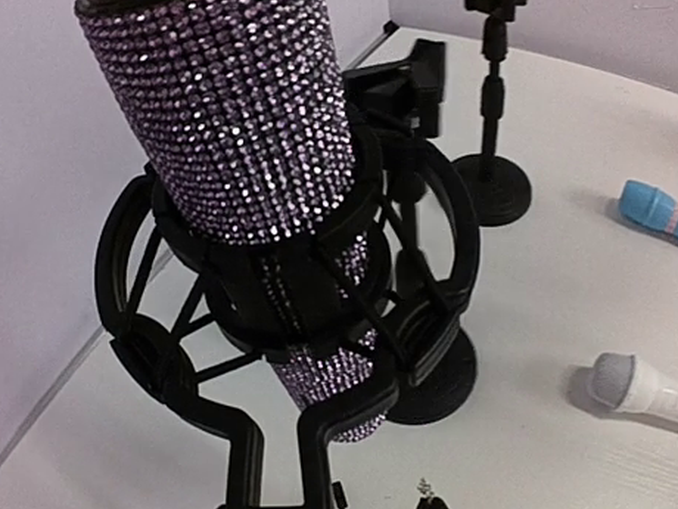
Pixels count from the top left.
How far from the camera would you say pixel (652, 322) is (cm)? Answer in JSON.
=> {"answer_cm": 42.3}
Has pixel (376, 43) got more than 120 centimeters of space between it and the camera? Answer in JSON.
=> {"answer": false}
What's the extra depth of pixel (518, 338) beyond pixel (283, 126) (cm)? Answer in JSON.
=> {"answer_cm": 36.0}
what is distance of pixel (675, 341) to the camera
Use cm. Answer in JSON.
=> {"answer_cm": 40.6}
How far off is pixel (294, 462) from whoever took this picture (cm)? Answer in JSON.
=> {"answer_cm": 39.0}
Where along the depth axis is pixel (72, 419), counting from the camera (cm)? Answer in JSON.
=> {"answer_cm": 43.8}
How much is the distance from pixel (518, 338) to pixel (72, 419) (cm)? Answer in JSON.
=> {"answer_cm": 44.1}
